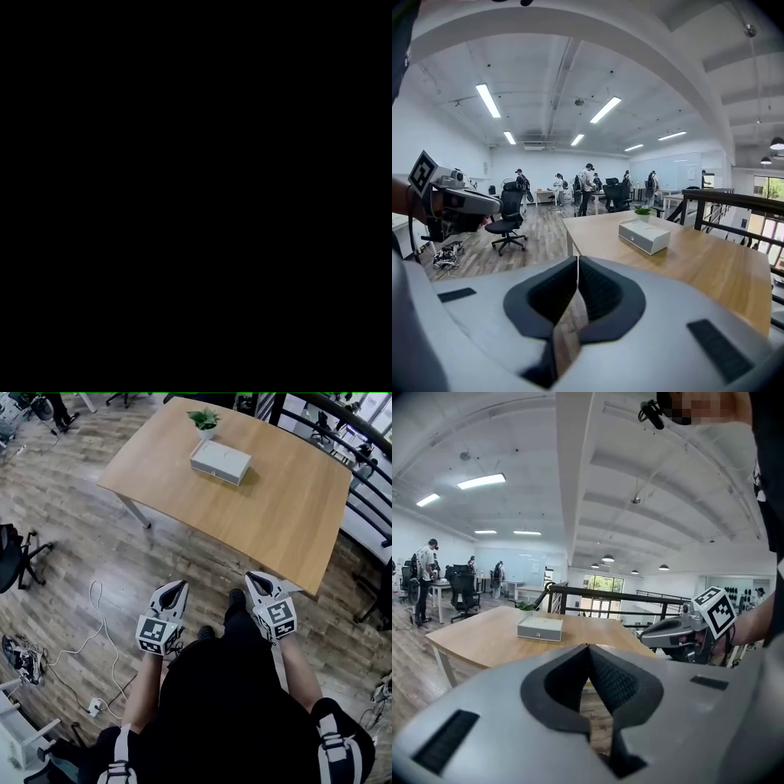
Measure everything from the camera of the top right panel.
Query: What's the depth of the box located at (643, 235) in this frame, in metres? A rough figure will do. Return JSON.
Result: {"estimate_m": 0.51}
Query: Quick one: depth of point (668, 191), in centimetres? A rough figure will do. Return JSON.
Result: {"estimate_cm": 434}
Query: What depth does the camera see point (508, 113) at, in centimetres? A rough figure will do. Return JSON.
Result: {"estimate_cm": 273}
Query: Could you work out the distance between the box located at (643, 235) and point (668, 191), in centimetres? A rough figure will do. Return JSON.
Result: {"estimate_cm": 493}
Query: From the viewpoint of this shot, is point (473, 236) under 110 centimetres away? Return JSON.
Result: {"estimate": false}
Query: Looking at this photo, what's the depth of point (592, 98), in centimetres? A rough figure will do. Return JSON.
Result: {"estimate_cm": 294}
